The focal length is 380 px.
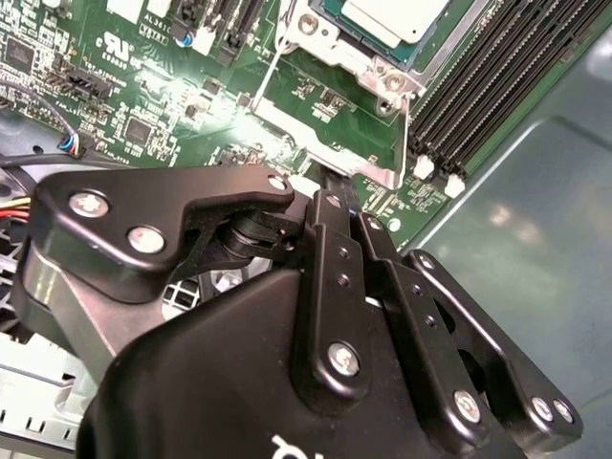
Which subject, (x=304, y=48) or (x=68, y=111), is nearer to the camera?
(x=304, y=48)

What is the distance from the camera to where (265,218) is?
11.5cm

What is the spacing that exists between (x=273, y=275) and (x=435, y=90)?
0.137 metres

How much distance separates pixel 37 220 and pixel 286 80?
0.136 meters

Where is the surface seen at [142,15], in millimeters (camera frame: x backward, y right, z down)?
(-163, -70, -92)

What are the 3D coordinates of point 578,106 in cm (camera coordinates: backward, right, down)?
(-16.2, 11.9, -5.3)

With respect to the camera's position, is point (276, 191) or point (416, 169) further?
point (416, 169)

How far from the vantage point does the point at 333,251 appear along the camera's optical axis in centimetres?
9.7

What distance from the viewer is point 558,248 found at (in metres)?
0.141

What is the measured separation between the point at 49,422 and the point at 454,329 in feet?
0.676

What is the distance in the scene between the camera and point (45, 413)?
18.8 centimetres

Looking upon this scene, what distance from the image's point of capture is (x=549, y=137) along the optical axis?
0.556 ft

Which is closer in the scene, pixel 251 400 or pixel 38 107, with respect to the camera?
pixel 251 400

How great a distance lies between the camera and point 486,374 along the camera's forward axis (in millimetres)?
102

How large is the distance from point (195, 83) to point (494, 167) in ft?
0.507

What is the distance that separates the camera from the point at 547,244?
0.480 feet

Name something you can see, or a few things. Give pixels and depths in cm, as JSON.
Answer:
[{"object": "cover", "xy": [372, 58], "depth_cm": 16.8}]

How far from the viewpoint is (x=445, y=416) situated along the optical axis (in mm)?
67
